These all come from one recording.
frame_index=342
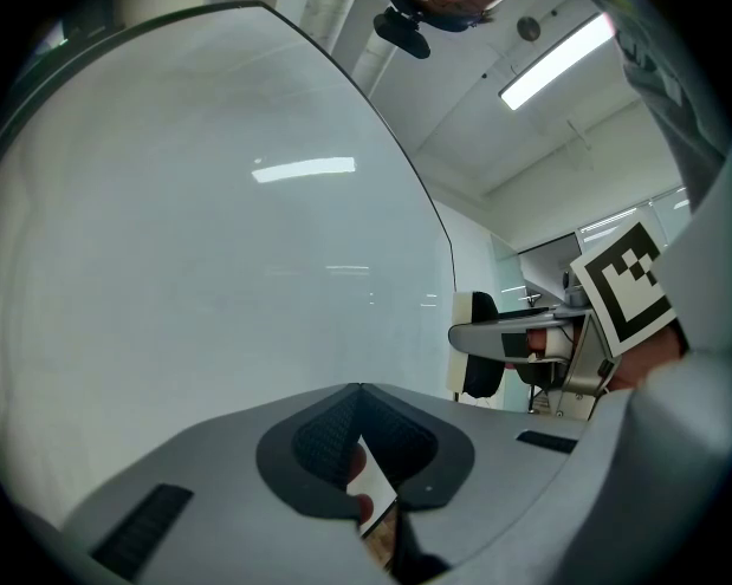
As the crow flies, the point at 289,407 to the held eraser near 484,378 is 17.5 cm.
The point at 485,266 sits 170.0 cm from the camera.
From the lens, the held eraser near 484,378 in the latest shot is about 14.8 cm away.
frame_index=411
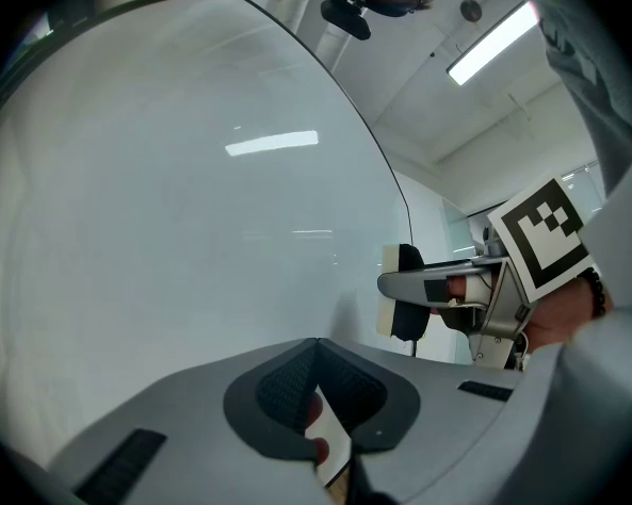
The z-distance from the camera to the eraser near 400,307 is 15.1 cm.
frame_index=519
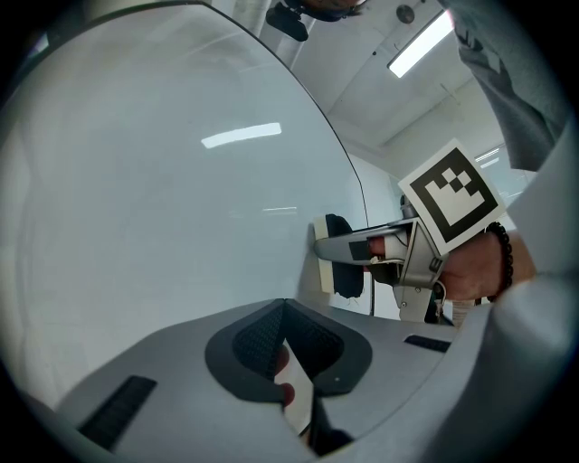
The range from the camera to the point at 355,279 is 17.7 cm.
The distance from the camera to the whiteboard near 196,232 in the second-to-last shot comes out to 8.4 cm.
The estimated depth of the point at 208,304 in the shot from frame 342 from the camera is 8.6 cm.
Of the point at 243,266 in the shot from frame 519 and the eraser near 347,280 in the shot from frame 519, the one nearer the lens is the point at 243,266 in the shot from frame 519.
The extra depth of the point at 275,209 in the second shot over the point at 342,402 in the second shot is 6.1 cm.
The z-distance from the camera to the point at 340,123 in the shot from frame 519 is 193.6 cm.
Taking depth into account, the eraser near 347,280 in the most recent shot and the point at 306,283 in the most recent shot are 6.0 cm apart.
